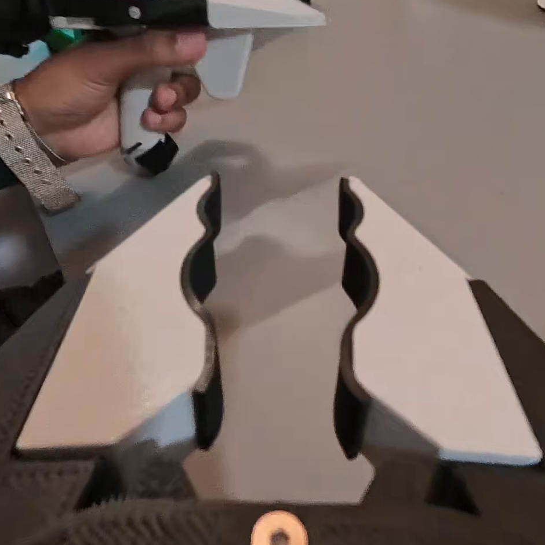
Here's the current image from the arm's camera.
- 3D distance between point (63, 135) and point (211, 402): 10.5 in
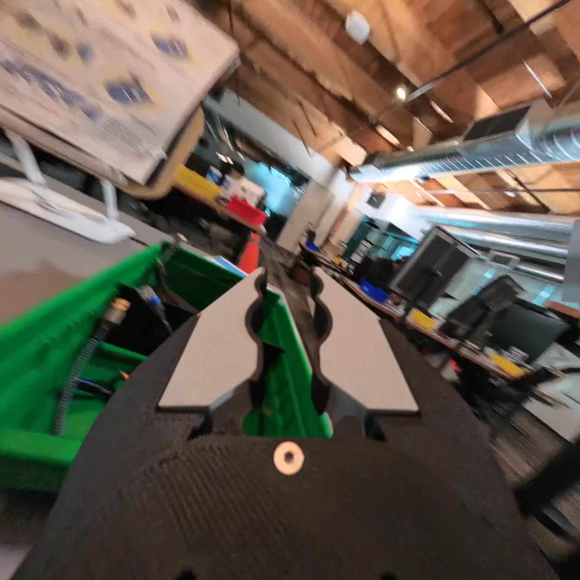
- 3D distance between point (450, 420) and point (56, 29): 28.6 in
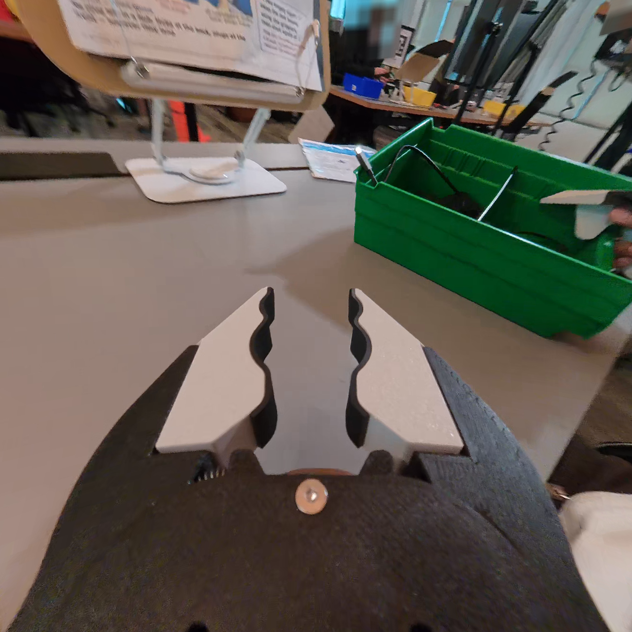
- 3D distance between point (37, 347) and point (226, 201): 11.8 in
